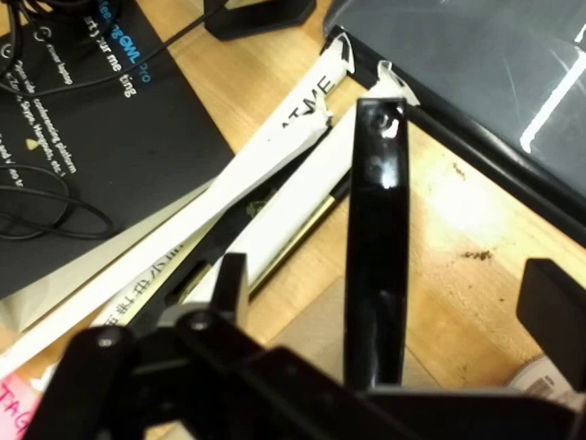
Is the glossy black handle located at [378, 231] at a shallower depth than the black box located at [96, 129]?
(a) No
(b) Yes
(b) Yes
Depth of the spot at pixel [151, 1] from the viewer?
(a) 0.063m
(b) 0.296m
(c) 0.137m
(b) 0.296m
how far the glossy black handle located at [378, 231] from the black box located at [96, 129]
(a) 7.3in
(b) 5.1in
(a) 7.3in
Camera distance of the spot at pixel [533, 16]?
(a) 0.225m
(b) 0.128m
(a) 0.225m
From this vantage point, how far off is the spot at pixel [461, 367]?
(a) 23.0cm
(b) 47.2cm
(a) 23.0cm
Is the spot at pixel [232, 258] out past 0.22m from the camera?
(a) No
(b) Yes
(a) No
